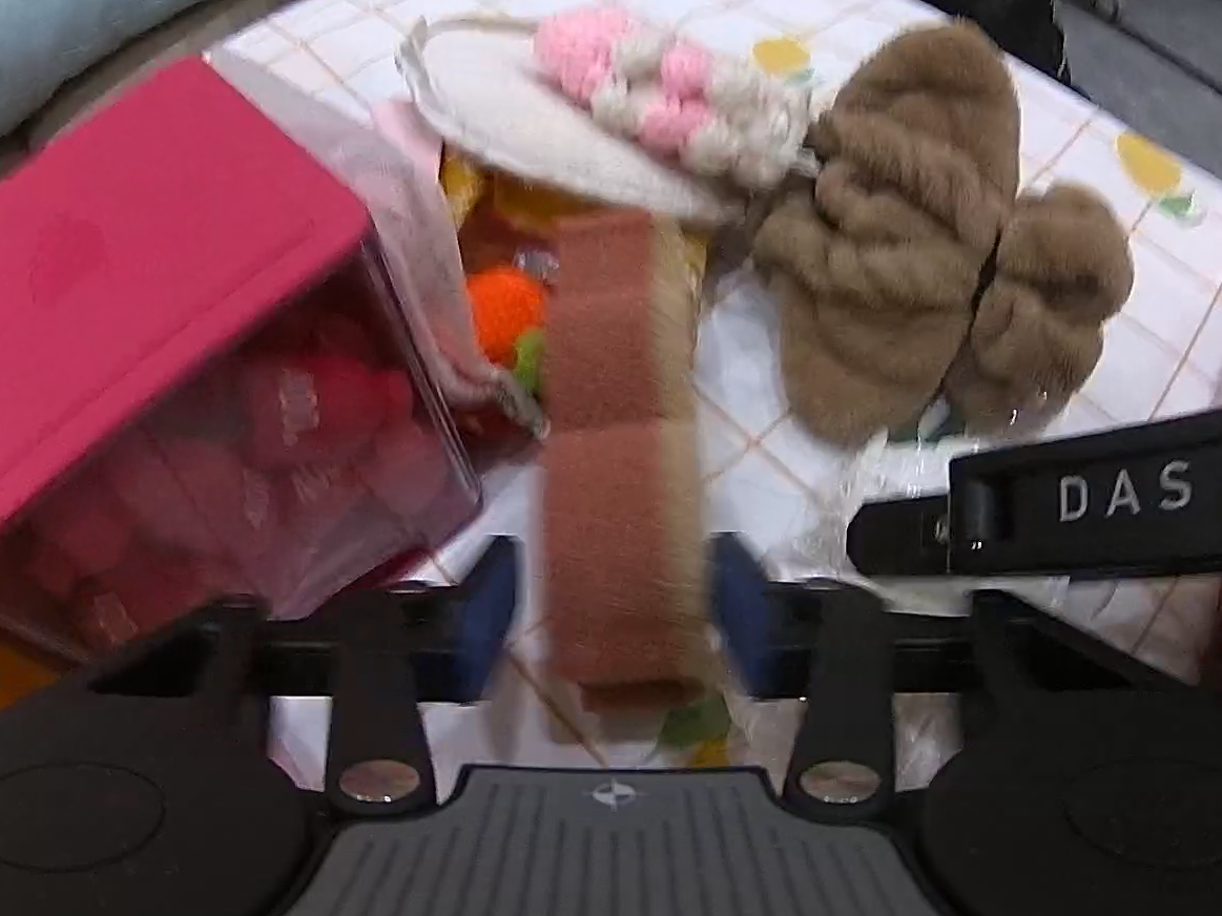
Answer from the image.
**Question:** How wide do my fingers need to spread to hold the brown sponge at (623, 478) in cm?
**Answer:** 3.1 cm.

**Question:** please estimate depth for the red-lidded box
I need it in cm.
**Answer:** 12.0 cm.

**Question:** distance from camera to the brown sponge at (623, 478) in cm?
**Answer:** 15.1 cm.

